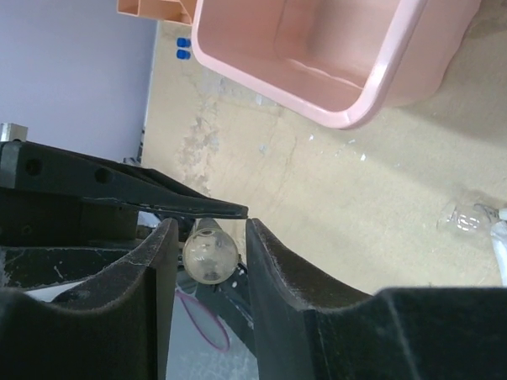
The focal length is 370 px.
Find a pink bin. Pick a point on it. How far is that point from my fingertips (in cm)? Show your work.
Where the fingertips would meet: pixel (211, 223), depth ≈ 15.0 cm
Pink bin: pixel (338, 44), depth ≈ 39.4 cm
Forward = object depth - fingertip depth = 39.4 - 15.0 = 24.4 cm
Right of the fingertips ≈ 13.5 cm
Down from the fingertips ≈ -16.8 cm
Distance = sqrt(forward^2 + right^2 + down^2) = sqrt(24.4^2 + 13.5^2 + (-16.8)^2) = 32.6 cm
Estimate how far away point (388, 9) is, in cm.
34.7
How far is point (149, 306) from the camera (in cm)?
7.9
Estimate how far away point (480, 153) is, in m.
0.305
